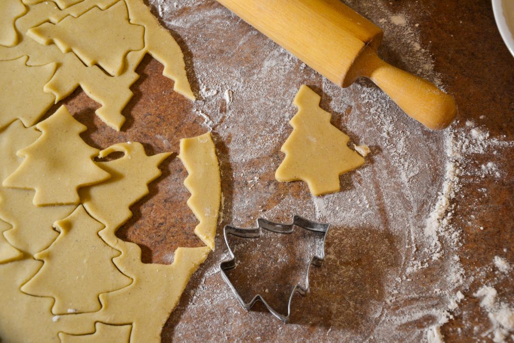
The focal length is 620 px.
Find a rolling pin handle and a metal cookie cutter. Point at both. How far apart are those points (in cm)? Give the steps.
Rolling pin handle: pixel (408, 91), depth ≈ 42.2 cm
Metal cookie cutter: pixel (256, 235), depth ≈ 42.5 cm
Gap in the image plane ≈ 14.2 cm
Depth gap = 42.5 − 42.2 = 0.3 cm
Straight-line distance = √(gap in the image plane² + depth gap²) = √(14.2² + 0.3²) = 14.2 cm
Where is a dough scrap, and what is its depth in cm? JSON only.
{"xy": [203, 184], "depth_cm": 43.6}
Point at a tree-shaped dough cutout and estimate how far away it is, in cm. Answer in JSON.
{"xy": [315, 147], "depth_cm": 44.5}
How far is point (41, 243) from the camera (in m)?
0.415
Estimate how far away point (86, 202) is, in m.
0.427
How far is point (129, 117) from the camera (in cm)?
45.8
